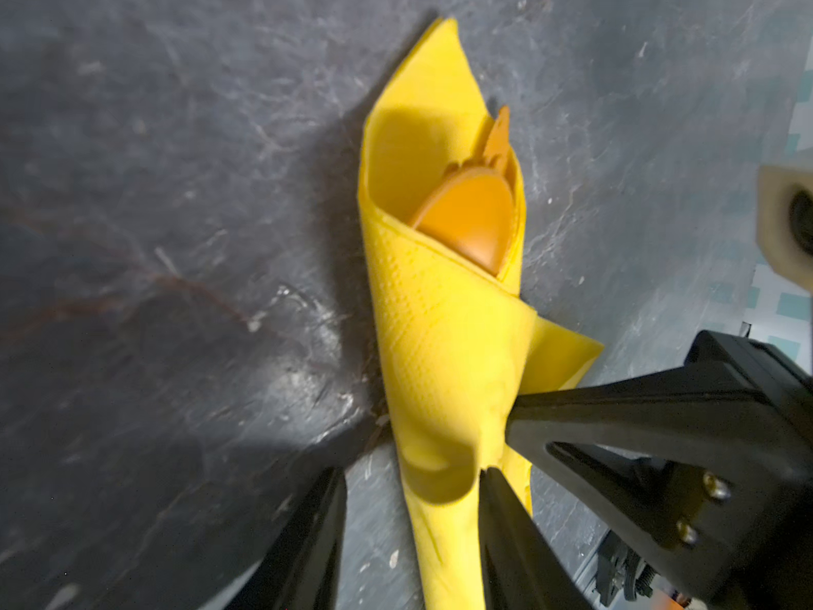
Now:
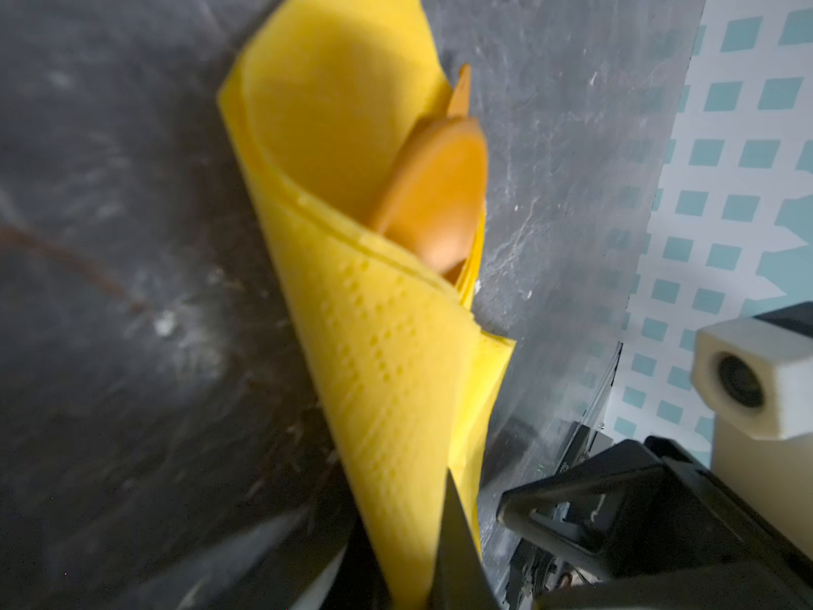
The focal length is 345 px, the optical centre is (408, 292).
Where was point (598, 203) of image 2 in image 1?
[677, 173]
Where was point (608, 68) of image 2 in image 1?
[670, 30]
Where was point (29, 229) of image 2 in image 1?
[182, 277]
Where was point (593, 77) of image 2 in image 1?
[647, 47]
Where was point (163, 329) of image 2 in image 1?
[253, 327]
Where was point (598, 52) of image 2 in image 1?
[650, 20]
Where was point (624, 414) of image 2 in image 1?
hidden
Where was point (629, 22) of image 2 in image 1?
out of view
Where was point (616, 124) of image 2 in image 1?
[694, 83]
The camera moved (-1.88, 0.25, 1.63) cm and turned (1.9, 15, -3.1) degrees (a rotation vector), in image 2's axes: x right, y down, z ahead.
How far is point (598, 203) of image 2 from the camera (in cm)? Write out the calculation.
In image 1: (677, 173)
Lens distortion: small, but non-square pixels can throw off triangulation
Depth by eye: about 21.7 cm
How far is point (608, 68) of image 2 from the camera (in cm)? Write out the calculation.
In image 1: (670, 30)
Lens distortion: small, but non-square pixels can throw off triangulation
Depth by eye: about 16.8 cm
